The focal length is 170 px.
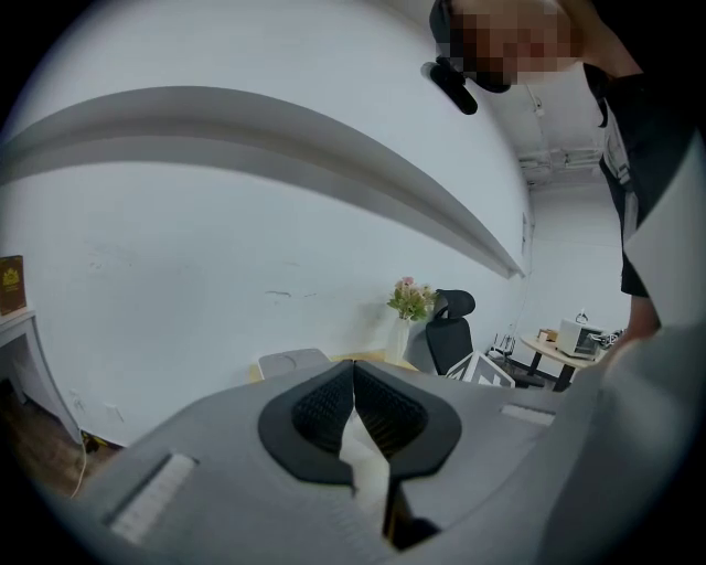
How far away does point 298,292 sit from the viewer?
59.2cm

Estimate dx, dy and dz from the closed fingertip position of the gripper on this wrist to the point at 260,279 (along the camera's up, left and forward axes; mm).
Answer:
(57, 328, 409)

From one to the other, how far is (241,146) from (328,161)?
13.30 inches

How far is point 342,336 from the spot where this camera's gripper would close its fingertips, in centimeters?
63.5

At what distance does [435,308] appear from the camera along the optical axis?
1078 mm

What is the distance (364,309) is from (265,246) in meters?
0.491

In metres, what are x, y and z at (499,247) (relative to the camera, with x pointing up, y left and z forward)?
(0.345, -1.492, 1.391)

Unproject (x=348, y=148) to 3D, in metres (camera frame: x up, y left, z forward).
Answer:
(0.516, 0.028, 0.545)

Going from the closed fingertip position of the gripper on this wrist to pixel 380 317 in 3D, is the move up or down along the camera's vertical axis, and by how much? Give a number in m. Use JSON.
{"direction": "down", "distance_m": 0.129}

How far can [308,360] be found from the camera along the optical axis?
1.604 ft

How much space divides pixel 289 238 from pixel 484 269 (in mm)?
1952

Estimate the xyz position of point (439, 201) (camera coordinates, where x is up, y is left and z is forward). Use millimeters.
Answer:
(460, -486, 846)

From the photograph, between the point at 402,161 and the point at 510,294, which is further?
the point at 510,294

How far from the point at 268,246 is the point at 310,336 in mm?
373

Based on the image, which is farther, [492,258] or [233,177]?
[492,258]

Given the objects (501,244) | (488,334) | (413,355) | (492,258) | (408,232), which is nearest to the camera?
(408,232)

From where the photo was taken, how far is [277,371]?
0.399 m

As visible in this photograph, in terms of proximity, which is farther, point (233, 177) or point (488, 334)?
point (488, 334)

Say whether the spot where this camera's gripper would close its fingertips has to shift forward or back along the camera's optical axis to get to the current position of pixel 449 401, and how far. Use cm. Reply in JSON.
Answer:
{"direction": "back", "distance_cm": 5.8}

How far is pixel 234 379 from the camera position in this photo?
48.6cm

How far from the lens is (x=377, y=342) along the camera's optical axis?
0.828 meters

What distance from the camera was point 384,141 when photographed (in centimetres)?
50.1

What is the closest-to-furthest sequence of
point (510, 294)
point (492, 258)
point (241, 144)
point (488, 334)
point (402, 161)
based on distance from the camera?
point (241, 144) < point (402, 161) < point (492, 258) < point (488, 334) < point (510, 294)

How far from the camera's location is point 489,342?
2.122 metres

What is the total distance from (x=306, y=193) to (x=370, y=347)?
29.45 inches

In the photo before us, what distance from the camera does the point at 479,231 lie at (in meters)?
1.132

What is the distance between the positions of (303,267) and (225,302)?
29.7cm
